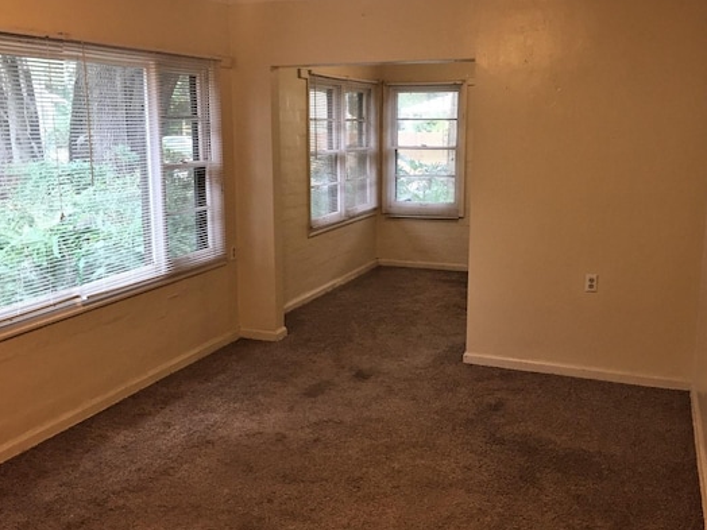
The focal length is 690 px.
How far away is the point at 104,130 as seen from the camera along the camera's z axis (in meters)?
3.69

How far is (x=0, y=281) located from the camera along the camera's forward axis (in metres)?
3.18

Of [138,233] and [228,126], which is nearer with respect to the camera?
[138,233]

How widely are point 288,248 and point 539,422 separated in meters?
2.87

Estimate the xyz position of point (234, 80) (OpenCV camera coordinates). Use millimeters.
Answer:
(-821, -1271, 4770)

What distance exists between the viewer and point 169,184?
4.25 metres

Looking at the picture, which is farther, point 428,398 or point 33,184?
point 428,398

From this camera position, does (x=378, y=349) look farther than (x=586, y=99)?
Yes

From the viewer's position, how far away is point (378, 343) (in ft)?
16.3

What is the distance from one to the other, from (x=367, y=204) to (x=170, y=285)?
11.4 ft

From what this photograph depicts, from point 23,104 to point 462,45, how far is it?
2.45 metres

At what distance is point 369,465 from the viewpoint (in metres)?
3.18

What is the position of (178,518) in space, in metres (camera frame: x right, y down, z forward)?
(-0.69, 1.01, 2.77)

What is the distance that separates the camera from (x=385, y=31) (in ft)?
14.2

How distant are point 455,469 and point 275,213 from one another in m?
2.42

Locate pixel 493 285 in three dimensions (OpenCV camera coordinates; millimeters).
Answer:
(888, 128, 4402)

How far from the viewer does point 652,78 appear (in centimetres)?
384

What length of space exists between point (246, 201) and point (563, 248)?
2.19m

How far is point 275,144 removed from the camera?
4.83 m

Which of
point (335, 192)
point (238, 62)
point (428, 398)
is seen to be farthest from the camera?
point (335, 192)

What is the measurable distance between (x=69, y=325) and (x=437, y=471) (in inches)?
78.3

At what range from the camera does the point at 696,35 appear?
371cm

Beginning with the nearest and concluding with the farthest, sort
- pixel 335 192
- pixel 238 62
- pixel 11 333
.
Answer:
pixel 11 333, pixel 238 62, pixel 335 192
